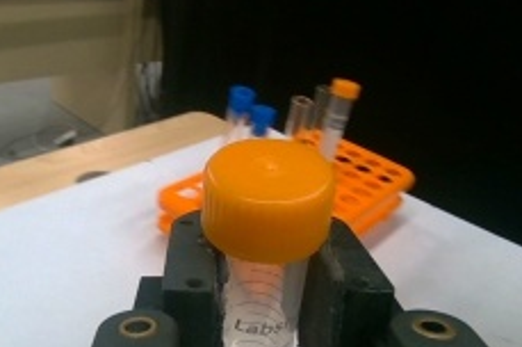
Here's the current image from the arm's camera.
In this photo, with respect to the orange cap located at column 267, row 179, does the orange rack located at column 374, row 179 appear left or right?
right
Would a robot that picked up the orange rack located at column 374, row 179 and carried it to the orange cap located at column 267, row 179 need to move it farther from the camera or closer to the camera?
closer
From this view, does the orange cap located at column 267, row 179 appear narrower than 1 centimeter? (yes/no)
no
